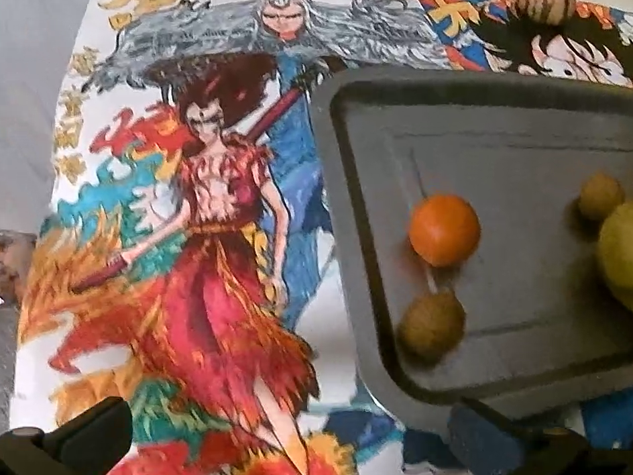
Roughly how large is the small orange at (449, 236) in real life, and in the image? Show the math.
Real size ~ 3.3 cm
Endpoints: (421, 202), (467, 257)
Size in the image = sqrt((467 - 421)**2 + (257 - 202)**2) = 72 px
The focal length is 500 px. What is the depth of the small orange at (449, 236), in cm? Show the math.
Depth = focal length * real size / size in the image = 500 * 3.3 / 72 = 22.9 cm
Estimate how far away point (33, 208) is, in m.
0.822
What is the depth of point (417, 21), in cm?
31.9
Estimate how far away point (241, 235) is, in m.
0.243
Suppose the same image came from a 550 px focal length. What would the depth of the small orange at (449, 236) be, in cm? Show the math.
Depth = focal length * real size / size in the image = 550 * 3.3 / 72 = 25.2 cm
